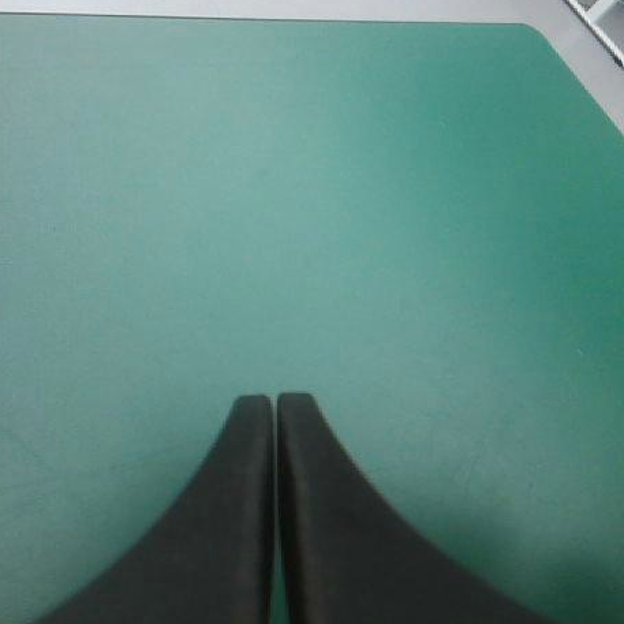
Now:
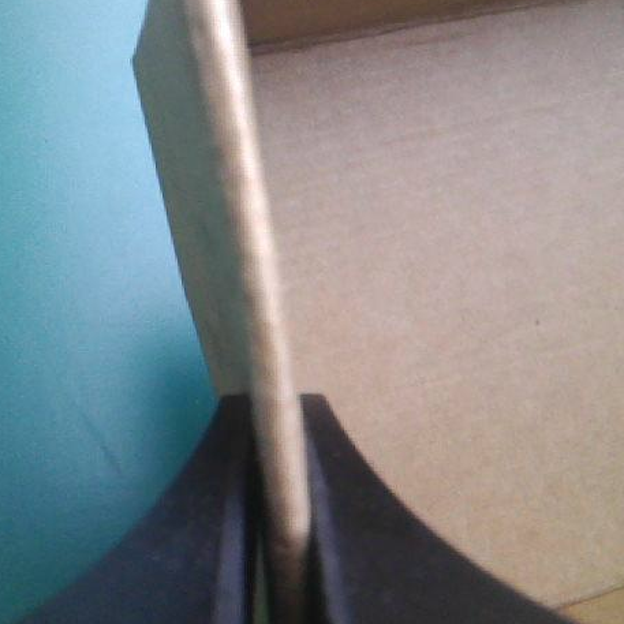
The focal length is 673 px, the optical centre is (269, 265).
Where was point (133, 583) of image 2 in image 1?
on the gripper
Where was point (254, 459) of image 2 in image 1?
on the gripper
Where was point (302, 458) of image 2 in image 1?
moved
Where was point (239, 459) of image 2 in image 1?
on the gripper
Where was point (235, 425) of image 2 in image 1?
on the gripper
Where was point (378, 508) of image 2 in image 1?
on the gripper
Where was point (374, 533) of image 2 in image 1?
on the gripper
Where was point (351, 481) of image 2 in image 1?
on the gripper
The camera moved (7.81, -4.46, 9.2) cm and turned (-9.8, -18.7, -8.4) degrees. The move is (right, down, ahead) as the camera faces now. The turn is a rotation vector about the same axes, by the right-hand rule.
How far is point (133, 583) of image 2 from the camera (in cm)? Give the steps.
Match in image 1: it moves with the camera, so can't triangulate
Depth ≈ 6.5 cm
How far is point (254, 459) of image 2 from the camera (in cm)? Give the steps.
Match in image 1: it moves with the camera, so can't triangulate
Depth ≈ 9.4 cm
